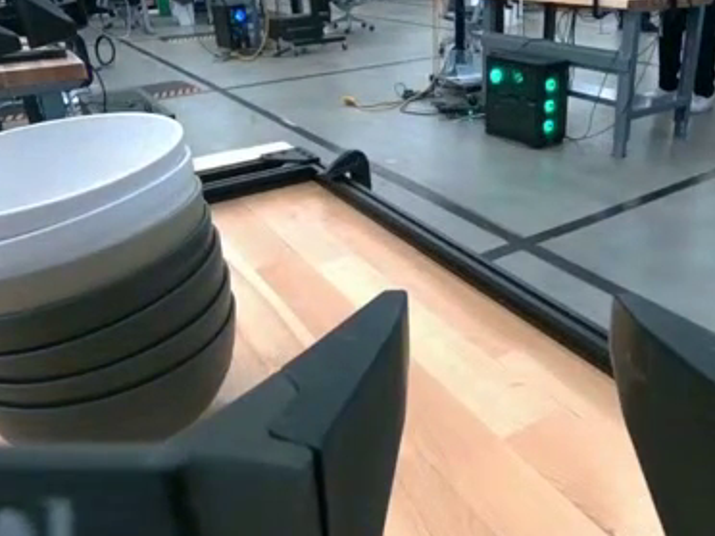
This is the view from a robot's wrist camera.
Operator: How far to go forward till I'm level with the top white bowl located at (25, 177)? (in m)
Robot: roughly 0.220 m
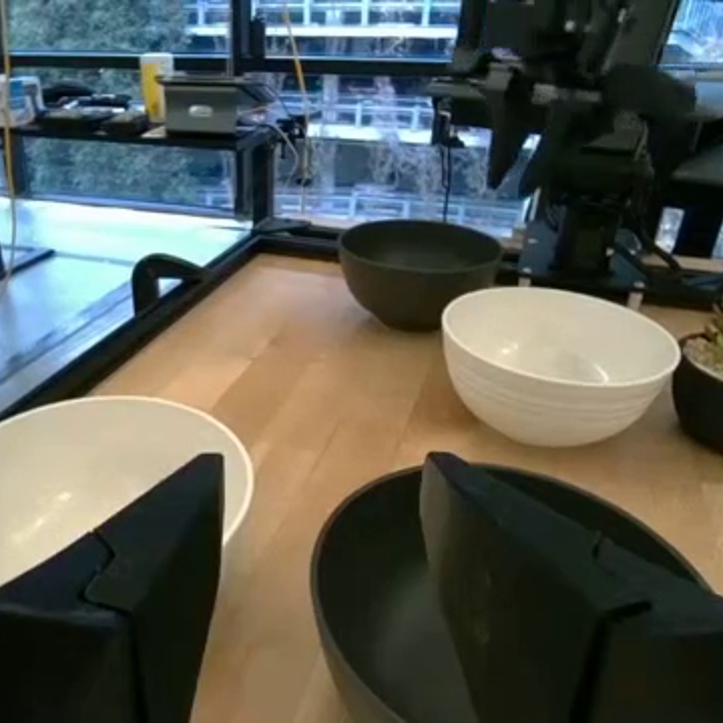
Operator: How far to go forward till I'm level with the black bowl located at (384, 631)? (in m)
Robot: roughly 0.142 m
